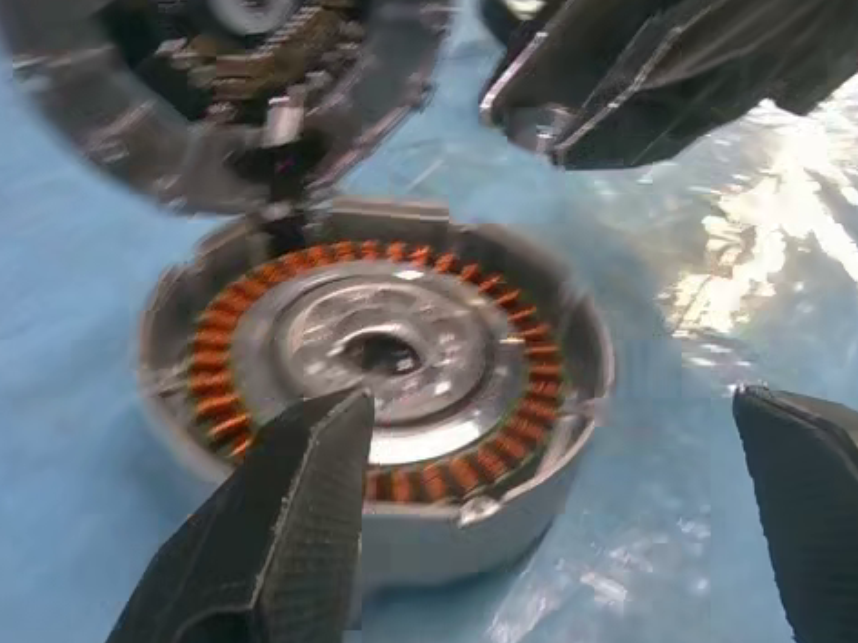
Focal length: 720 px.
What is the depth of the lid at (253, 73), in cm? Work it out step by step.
Actual size ~ 8.4 cm
Opposite edges: (15, 73), (429, 73)
Size in the image = 429 - 15 = 414 px
Depth = focal length * actual size / size in the image = 720 * 8.4 / 414 = 14.6 cm
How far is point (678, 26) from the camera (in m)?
0.124
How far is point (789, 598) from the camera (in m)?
0.088
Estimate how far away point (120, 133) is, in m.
0.135
